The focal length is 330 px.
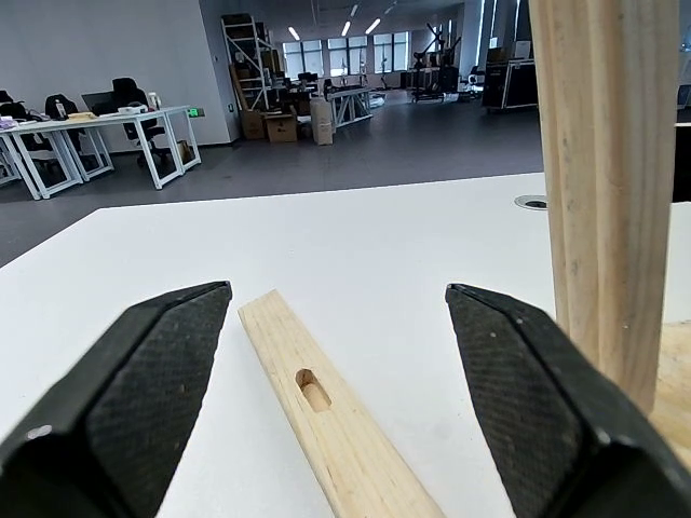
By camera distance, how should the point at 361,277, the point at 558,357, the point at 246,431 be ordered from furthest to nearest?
the point at 361,277 → the point at 246,431 → the point at 558,357

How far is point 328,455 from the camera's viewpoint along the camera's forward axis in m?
0.151

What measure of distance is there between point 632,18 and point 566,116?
0.029 meters

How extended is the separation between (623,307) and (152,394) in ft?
0.462

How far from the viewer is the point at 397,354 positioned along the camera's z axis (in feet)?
0.766

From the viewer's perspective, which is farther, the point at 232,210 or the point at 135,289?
the point at 232,210

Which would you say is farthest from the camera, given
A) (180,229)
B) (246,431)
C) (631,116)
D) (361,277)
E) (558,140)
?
(180,229)

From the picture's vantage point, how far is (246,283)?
0.329 meters

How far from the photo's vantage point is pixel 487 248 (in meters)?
0.355

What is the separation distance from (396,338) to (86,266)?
372 millimetres

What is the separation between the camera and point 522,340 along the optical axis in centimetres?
6.2

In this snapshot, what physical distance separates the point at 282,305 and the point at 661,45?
0.227m

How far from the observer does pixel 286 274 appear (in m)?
0.338

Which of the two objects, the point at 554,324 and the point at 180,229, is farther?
the point at 180,229

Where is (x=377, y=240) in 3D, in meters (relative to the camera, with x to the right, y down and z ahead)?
(0.039, -0.043, 0.391)

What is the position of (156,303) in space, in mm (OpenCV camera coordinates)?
(-41, 6, 72)

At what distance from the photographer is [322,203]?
0.508 metres

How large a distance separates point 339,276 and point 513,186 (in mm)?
352

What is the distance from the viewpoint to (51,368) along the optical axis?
24.5cm

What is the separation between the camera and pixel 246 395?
0.211 m

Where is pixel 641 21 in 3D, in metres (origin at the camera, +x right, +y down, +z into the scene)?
(0.073, -0.062, 0.078)

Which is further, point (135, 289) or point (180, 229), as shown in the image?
point (180, 229)

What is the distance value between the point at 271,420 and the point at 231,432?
0.90 inches
